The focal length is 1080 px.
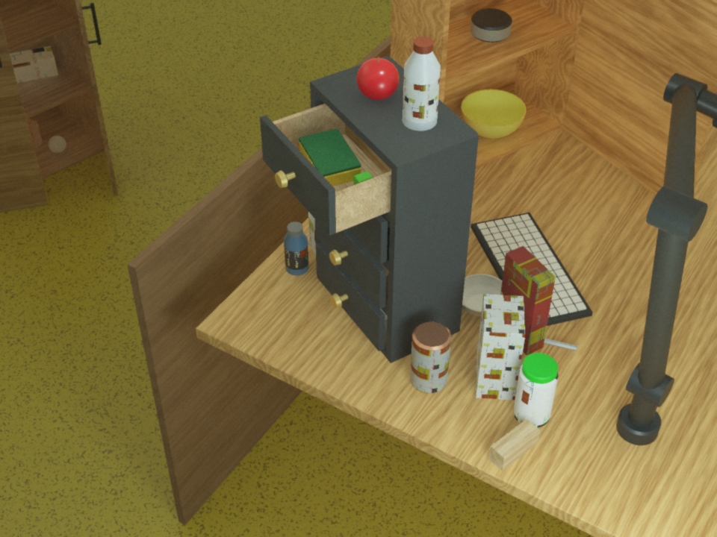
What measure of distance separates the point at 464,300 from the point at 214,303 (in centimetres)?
55.8

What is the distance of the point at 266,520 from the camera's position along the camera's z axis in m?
2.586

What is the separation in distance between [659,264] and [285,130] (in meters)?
0.665

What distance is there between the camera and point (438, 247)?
182.6 cm

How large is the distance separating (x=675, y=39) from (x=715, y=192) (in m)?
0.394

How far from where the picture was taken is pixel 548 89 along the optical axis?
8.025ft

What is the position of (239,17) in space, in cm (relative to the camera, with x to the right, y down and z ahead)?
(-46.8, -98.6, 425.3)

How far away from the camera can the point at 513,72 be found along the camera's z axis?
2519 mm

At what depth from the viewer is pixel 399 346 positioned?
1941 millimetres

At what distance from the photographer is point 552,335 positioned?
2.010 meters

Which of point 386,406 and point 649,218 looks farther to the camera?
point 386,406

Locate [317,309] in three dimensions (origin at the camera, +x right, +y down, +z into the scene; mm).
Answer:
(-77, 77, 2058)

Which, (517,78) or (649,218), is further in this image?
(517,78)

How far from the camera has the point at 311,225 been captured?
213.6cm

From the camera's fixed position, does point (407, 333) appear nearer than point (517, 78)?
Yes

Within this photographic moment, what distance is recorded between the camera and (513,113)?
96.71 inches

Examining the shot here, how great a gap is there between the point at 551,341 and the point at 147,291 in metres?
0.763
